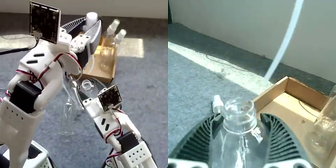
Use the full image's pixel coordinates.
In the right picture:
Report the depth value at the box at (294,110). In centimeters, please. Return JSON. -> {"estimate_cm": 33.2}
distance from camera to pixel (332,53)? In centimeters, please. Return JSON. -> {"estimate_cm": 40.6}
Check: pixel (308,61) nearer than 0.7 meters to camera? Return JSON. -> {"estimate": true}
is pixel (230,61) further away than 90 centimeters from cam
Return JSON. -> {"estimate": false}
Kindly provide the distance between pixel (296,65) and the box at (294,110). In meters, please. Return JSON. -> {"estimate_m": 0.184}
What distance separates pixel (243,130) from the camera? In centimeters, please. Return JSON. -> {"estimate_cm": 10.7}
